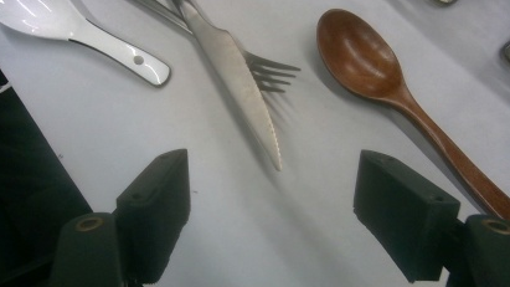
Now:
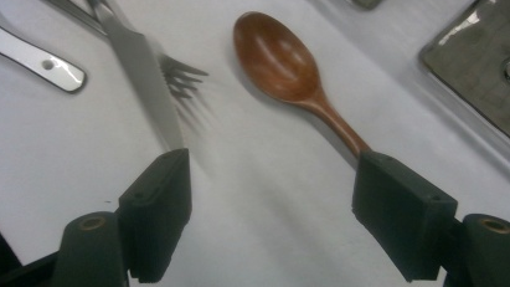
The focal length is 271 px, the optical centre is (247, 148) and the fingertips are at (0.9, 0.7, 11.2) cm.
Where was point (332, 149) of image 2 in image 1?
[413, 145]
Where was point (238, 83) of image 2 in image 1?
[318, 79]
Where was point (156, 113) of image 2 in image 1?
[246, 107]
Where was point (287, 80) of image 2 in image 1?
[368, 76]
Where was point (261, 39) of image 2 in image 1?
[343, 35]
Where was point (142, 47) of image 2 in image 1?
[227, 44]
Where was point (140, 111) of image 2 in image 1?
[223, 105]
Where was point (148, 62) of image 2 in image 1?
[234, 58]
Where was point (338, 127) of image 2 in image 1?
[421, 123]
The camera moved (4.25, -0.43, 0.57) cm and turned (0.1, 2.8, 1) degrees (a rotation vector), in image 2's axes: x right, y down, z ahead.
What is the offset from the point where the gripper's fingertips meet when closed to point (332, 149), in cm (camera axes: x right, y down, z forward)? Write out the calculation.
Match in image 1: (413, 145)
Lens distortion: small
With the camera's turn undone = (413, 145) rotated by (-0.1, -2.8, -1) degrees = (395, 143)
Disparity in x = 395 - 332 = 63 px
Pixels from centre = 395 - 247 = 148 px
Depth = (focal length × move right - pixels from centre × move ahead) / disparity = (271 × 4.25 - 148 × 0.57) / 63 = (1151.75 - 84.36) / 63 = 1067.39 / 63 = 16.9 cm
Right of the camera = (x - centre x) × depth / focal length = (332 - 247) × 16.9 / 271 = 5.3 cm
Down from the camera = (y - centre y) × depth / focal length = (149 - 148) × 16.9 / 271 = 0.1 cm
Offset = (right, down, depth) - fingertips = (5.3, 0.1, 16.9) - (0.9, 0.7, 11.2) = (4.4, -0.6, 5.7) cm
Between the fingers? no
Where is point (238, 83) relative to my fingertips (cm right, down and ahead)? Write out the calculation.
Match in image 1: (318, 79)
Lens distortion: small
With the camera's turn undone = (318, 79) rotated by (-0.1, -2.8, -1) degrees = (303, 79)
Disparity in x = 303 - 238 = 65 px
Pixels from centre = 303 - 247 = 56 px
Depth = (focal length × move right - pixels from centre × move ahead) / disparity = (271 × 4.25 - 56 × 0.57) / 65 = (1151.75 - 31.92) / 65 = 1119.83 / 65 = 17.2 cm
Right of the camera = (x - centre x) × depth / focal length = (238 - 247) × 17.2 / 271 = -0.6 cm
Down from the camera = (y - centre y) × depth / focal length = (83 - 148) × 17.2 / 271 = -4.1 cm
Offset = (right, down, depth) - fingertips = (-0.6, -4.1, 17.2) - (0.9, 0.7, 11.2) = (-1.5, -4.8, 6.0) cm
Between the fingers? no
